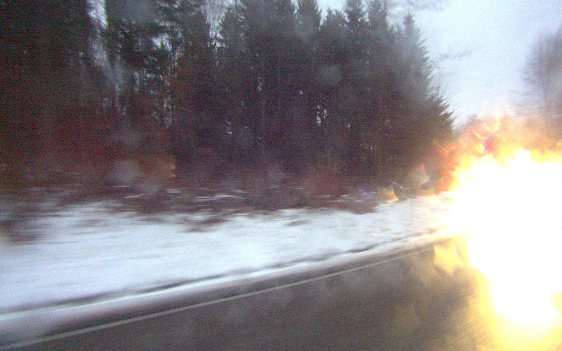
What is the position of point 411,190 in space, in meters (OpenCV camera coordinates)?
(8.22, 0.82, 18.50)

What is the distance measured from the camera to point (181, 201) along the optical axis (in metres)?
11.1

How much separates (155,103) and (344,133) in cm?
1417

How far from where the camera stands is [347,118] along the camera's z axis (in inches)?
871

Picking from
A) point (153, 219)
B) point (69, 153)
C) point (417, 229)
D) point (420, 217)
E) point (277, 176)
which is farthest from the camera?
point (69, 153)

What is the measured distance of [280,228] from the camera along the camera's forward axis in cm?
920

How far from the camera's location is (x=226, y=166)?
75.0 ft

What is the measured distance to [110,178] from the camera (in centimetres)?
1246

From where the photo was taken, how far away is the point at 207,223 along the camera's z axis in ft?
28.3

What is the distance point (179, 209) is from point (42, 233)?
4.98 meters

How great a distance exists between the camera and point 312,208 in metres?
11.2

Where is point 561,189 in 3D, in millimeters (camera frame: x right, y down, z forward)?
(21401, 873, 22161)

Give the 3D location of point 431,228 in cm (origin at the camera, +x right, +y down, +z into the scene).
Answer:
(567, 185, 1099)

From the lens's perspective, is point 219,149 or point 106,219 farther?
point 219,149

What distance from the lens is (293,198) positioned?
12533 mm

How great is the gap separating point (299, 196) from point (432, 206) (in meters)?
6.36

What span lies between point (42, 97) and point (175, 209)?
10173 mm

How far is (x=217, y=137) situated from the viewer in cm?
2092

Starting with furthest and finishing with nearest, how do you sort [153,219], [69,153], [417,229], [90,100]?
1. [69,153]
2. [90,100]
3. [417,229]
4. [153,219]

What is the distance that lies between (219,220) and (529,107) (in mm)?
57613

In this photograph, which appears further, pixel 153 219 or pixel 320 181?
pixel 320 181

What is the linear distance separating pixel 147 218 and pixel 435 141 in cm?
2624

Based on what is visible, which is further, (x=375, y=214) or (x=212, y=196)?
(x=212, y=196)
